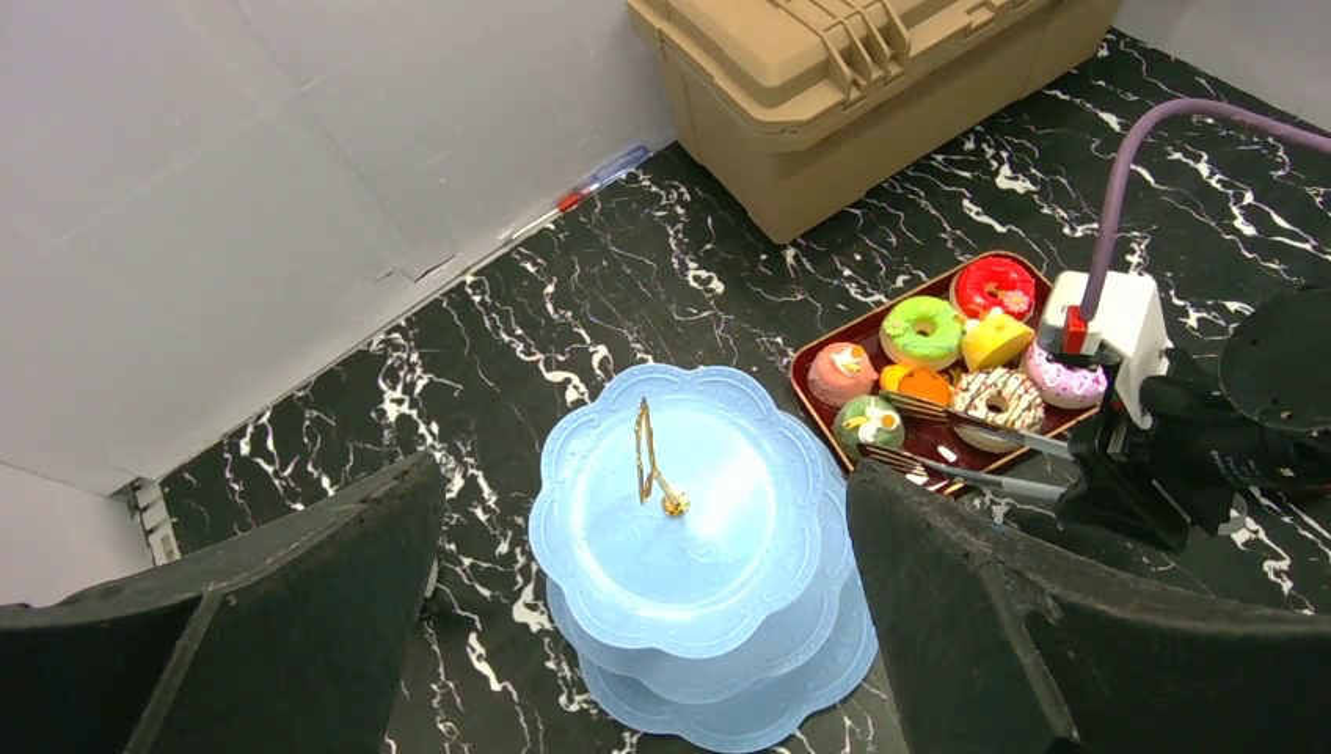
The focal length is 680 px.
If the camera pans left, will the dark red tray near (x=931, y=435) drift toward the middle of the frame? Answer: no
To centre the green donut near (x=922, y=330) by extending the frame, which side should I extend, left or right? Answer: right
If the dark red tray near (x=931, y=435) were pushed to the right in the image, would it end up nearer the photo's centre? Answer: no
